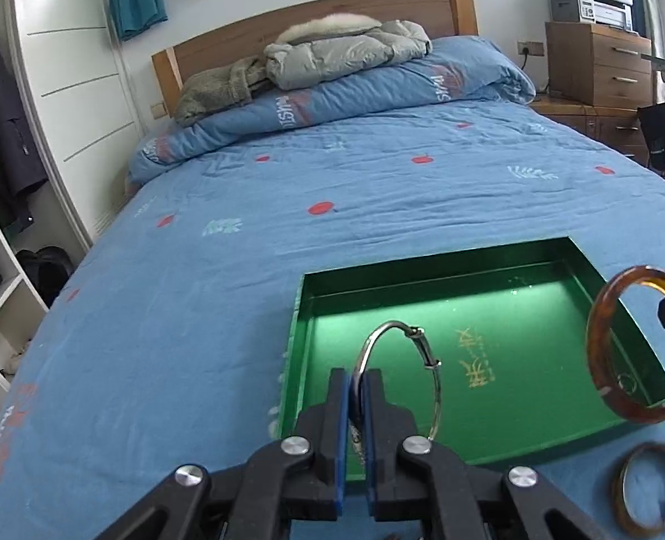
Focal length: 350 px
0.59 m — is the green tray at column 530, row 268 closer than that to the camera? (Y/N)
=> Y
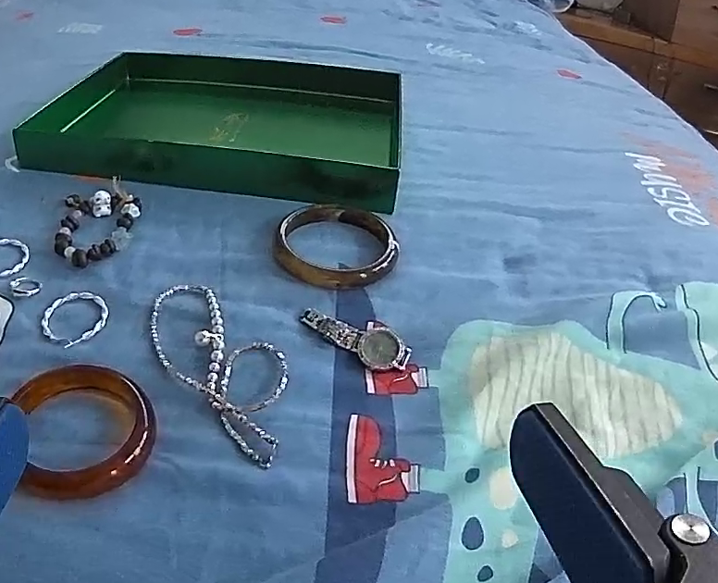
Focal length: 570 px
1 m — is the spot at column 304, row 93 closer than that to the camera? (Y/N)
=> Y
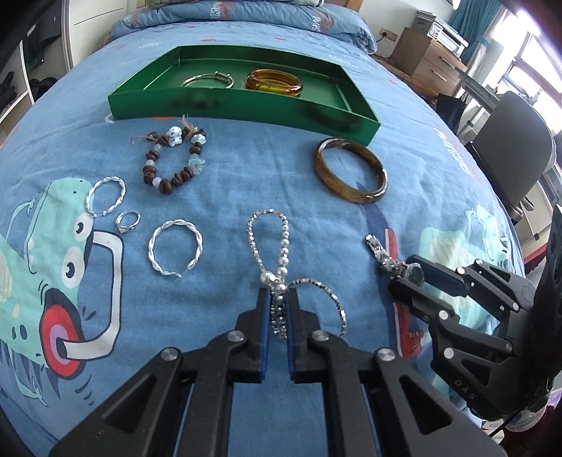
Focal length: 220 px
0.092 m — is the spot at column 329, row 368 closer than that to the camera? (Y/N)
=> Y
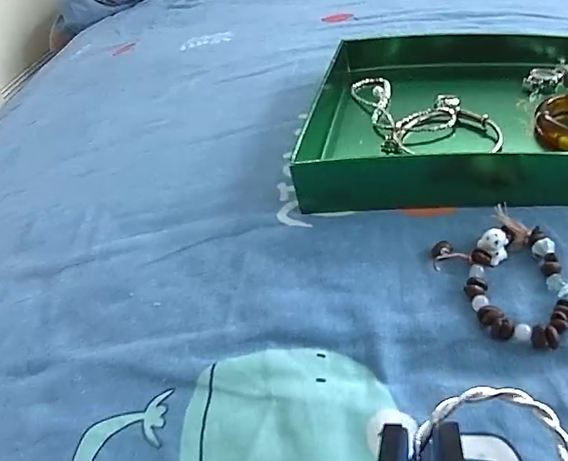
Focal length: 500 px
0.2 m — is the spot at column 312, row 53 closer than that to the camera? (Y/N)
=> N
